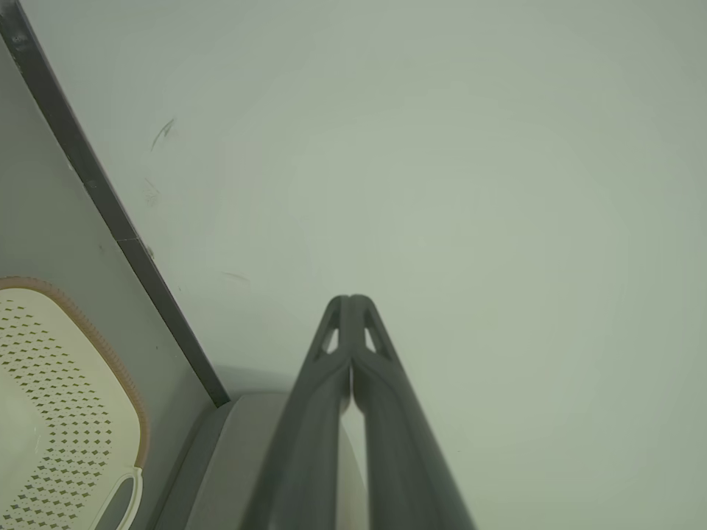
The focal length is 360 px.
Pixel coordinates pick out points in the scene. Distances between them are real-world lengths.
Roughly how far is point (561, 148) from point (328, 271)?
387mm

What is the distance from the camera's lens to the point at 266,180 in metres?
0.529

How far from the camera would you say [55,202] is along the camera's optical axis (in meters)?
0.496

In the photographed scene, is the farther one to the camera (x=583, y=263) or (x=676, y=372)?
(x=676, y=372)

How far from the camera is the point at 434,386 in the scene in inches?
29.01

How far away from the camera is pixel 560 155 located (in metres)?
0.449

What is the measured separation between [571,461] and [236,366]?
0.812 meters

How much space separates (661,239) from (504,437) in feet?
1.724

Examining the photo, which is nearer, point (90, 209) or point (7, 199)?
point (7, 199)

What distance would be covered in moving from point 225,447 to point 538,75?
0.737m

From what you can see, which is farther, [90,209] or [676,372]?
[676,372]

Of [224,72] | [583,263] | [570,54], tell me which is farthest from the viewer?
[583,263]

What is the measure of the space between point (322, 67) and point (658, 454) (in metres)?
1.043

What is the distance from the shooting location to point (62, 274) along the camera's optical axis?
502 millimetres

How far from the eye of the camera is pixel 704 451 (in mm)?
756

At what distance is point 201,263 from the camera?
0.639 m

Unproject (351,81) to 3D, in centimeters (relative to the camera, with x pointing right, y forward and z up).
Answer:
(-0.3, 43.7, 22.6)

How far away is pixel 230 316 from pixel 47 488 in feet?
1.204

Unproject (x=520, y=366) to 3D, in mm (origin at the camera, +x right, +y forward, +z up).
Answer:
(319, 694, -196)

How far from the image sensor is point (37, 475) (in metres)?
0.412

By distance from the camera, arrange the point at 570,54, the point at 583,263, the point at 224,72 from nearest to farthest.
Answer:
the point at 570,54 → the point at 224,72 → the point at 583,263

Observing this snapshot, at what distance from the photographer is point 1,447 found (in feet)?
1.294

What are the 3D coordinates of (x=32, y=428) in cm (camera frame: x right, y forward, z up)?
(-39.6, 43.1, -20.2)
